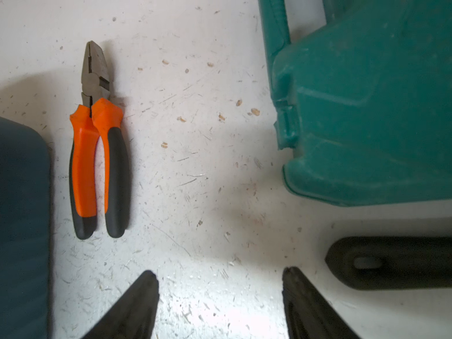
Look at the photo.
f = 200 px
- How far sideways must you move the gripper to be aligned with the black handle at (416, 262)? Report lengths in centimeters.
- 10.0 cm right
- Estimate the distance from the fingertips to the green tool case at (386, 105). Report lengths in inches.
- 3.9 in
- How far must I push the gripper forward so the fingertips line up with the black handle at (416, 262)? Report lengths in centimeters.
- 1.1 cm
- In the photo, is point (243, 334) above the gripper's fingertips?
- no
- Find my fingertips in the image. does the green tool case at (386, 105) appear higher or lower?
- higher
